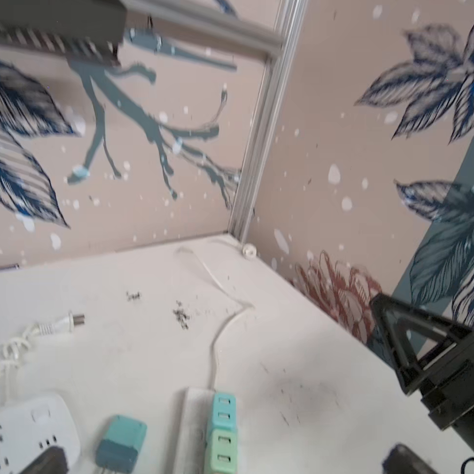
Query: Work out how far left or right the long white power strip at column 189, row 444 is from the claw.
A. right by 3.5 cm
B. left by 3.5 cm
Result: B.
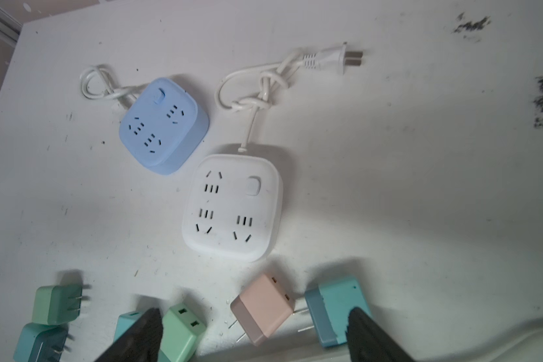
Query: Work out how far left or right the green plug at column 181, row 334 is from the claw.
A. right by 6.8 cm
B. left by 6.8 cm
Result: B.
